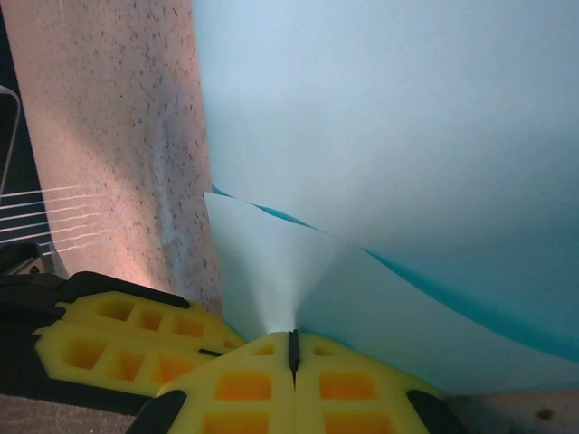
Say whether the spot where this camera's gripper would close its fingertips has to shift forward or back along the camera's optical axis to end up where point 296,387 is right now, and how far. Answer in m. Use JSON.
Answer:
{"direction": "back", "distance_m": 0.029}

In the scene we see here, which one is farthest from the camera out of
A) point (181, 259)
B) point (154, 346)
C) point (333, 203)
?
point (181, 259)

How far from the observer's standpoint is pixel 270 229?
95 millimetres

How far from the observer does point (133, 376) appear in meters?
0.096

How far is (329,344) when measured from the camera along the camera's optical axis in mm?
82

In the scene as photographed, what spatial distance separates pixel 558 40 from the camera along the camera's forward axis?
4.3cm

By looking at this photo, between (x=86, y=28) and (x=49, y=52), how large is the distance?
122 millimetres

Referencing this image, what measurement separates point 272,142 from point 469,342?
0.198 ft

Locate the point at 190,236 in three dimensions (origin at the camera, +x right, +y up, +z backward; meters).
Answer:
(-0.039, -0.006, -0.139)

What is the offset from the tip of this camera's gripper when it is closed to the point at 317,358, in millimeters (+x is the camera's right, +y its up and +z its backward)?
(4, 5, 18)

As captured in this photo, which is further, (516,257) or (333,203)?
(333,203)

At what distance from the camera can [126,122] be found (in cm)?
16.9

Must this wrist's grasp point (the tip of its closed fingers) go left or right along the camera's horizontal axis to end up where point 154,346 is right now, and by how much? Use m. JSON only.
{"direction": "left", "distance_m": 0.040}

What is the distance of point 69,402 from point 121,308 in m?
0.040

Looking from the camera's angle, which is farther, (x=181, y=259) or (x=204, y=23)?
(x=181, y=259)

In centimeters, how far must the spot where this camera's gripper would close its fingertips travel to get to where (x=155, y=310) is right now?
5.1

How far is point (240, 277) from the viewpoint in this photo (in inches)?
4.46

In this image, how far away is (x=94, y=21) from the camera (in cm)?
17.6

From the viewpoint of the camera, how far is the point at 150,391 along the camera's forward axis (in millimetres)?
85

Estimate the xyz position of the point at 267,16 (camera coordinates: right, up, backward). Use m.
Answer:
(-0.005, 0.047, -0.080)

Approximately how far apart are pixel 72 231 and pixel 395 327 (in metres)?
0.394

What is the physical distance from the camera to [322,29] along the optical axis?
69 mm

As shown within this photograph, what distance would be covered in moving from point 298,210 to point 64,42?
24.1 centimetres

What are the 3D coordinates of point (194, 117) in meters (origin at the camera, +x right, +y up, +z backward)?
(-0.032, 0.034, -0.117)

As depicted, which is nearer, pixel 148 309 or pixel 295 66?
pixel 295 66

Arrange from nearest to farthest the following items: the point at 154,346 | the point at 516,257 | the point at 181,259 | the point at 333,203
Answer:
the point at 516,257 < the point at 333,203 < the point at 154,346 < the point at 181,259

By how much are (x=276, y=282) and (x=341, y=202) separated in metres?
0.035
